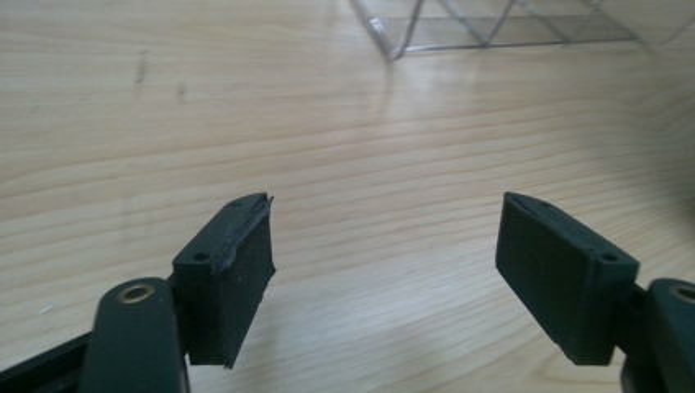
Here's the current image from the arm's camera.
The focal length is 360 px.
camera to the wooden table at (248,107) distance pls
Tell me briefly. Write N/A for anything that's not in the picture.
Approximately 18.8 cm.

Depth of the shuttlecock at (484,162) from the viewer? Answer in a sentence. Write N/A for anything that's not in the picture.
N/A

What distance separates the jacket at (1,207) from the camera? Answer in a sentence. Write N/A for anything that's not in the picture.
N/A

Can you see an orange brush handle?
No

